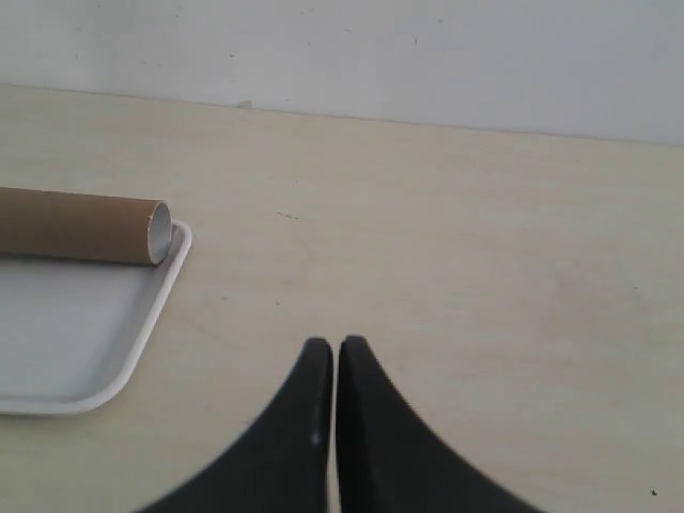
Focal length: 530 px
Is the spot at (222, 353) or is the spot at (137, 139) the farther one from the camera?
The spot at (137, 139).

Is the spot at (140, 460) or is the spot at (65, 162) the farther one from the camera?
The spot at (65, 162).

Is the spot at (658, 417) or is the spot at (348, 161) the farther one from the camera?
The spot at (348, 161).

Can you tell if the spot at (330, 81) is more than 30cm away from the camera?
Yep.

what's the real distance the spot at (137, 139) to the spot at (658, 417)
54.8cm.

